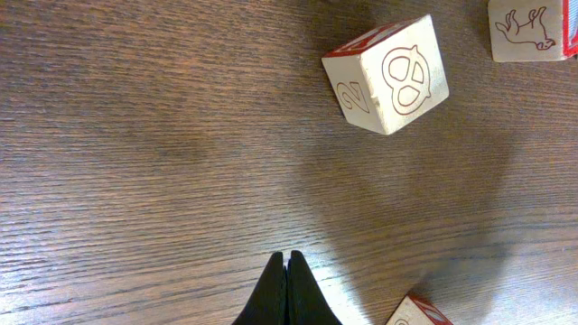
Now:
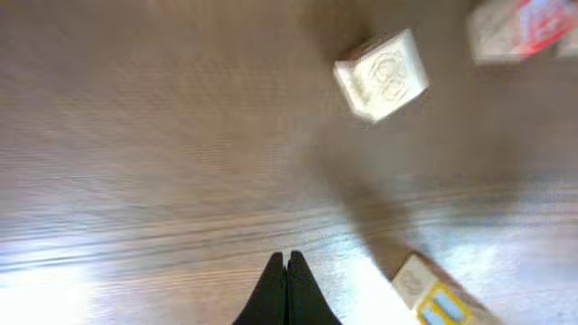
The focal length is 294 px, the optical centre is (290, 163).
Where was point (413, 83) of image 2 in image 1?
[431, 91]
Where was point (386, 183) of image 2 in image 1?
[380, 215]
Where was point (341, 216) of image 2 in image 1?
[325, 257]
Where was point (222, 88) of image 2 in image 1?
[164, 87]
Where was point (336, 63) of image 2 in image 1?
[325, 61]
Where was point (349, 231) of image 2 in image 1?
[335, 275]
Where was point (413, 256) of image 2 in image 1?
[406, 299]
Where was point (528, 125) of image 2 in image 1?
[535, 144]
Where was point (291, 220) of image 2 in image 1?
[261, 266]
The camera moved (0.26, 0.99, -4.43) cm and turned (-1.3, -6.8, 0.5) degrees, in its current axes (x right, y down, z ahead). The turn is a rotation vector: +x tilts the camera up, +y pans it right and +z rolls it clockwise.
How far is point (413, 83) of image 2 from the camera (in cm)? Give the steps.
Same point in image 1: (431, 91)
Lens distortion: small
Corrected for the turn = (431, 91) rotated by (1.3, 6.8, -0.5) degrees = (477, 77)
Shift in x = 477 - 413 = 64 px
Pixels from centre = 477 - 290 = 187 px
Depth = (focal length * move right - pixels from centre * move ahead) / shift = (294 * 0.26 - 187 * (-4.43)) / 64 = (76.44 - (-828.41)) / 64 = 904.85 / 64 = 14.1 cm
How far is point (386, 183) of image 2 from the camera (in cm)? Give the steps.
Same point in image 1: (380, 215)
Lens distortion: small
Corrected for the turn = (380, 215) rotated by (1.3, 6.8, -0.5) degrees = (420, 209)
Shift in x = 420 - 386 = 34 px
Pixels from centre = 420 - 290 = 130 px
Depth = (focal length * move right - pixels from centre * move ahead) / shift = (294 * 0.26 - 130 * (-4.43)) / 34 = (76.44 - (-575.9)) / 34 = 652.34 / 34 = 19.2 cm
